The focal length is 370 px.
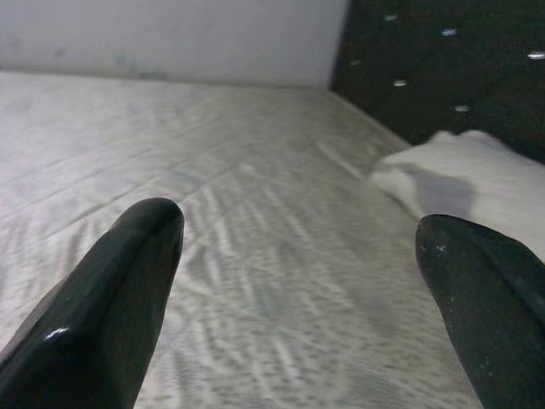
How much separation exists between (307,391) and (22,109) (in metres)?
0.984

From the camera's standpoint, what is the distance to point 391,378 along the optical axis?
1.586 ft

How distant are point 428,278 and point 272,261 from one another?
545 mm

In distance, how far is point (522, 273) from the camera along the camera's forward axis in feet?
0.223

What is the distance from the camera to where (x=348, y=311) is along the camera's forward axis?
0.570 metres

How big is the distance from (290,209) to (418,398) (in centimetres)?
42.0

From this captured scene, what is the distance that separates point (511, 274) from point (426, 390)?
0.493m

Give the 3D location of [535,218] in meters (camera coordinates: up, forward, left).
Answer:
(-0.024, 0.631, -0.455)

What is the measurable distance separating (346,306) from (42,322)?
0.558 meters

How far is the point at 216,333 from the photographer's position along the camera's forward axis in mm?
499

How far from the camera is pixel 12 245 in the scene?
1.882ft

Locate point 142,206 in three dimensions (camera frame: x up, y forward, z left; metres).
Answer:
(0.000, 0.091, 0.032)

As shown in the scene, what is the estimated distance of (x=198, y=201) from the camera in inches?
29.46

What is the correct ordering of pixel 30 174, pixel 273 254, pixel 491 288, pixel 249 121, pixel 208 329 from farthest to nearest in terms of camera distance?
pixel 249 121, pixel 30 174, pixel 273 254, pixel 208 329, pixel 491 288

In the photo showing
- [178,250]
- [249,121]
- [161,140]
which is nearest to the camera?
[178,250]

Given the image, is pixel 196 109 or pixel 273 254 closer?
pixel 273 254

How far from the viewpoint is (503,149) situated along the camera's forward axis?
868mm

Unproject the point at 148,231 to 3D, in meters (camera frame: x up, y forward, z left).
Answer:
(-0.006, 0.080, 0.027)

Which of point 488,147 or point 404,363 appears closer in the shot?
point 404,363

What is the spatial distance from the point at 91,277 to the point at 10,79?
1356 mm

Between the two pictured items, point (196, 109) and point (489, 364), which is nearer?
point (489, 364)

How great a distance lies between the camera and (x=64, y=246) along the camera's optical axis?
1.930ft

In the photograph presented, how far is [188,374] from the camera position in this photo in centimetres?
44.4
